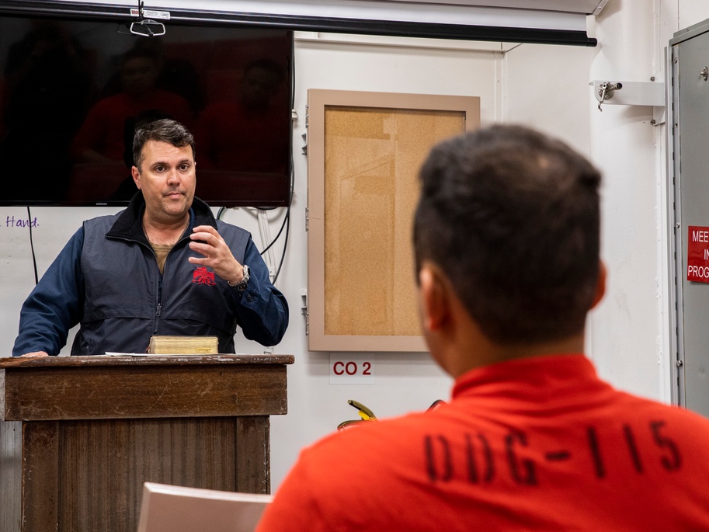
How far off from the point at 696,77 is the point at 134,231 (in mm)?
2092

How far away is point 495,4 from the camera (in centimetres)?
314

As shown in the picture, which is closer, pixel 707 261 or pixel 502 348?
pixel 502 348

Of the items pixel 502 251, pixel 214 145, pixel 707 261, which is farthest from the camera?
pixel 214 145

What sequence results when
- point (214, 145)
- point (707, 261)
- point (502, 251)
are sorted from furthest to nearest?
point (214, 145), point (707, 261), point (502, 251)

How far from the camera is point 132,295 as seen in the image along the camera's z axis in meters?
2.82

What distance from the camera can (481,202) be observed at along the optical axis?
0.64m

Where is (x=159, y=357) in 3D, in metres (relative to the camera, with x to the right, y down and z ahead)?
(-0.50, 0.23, 2.02)

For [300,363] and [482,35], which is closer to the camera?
[482,35]

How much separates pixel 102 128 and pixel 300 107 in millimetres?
917

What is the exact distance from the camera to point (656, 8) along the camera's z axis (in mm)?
3062

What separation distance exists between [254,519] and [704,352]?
2160 mm

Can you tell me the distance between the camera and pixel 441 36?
312cm

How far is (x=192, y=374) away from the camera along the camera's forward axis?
80.3 inches

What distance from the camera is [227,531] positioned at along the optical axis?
108 centimetres

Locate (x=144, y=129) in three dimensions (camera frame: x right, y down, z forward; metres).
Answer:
(-0.80, -0.52, 3.03)

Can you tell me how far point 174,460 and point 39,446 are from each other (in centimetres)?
32

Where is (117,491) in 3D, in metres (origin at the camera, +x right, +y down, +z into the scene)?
(-0.58, 0.55, 1.96)

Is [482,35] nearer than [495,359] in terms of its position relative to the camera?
No

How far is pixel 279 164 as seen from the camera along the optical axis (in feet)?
12.2

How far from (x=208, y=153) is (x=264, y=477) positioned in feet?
6.46

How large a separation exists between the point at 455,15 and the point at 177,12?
108 cm

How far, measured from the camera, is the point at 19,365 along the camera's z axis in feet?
6.30
